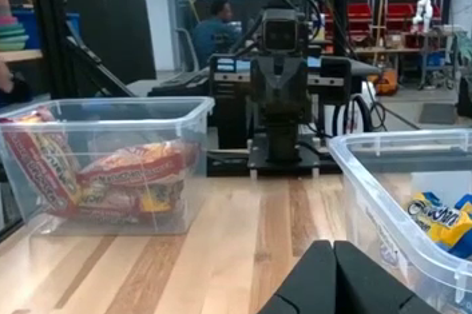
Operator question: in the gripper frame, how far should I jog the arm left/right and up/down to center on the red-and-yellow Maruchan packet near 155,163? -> left by 0.165m, then down by 0.095m
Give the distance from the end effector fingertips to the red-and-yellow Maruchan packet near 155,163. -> 0.434m
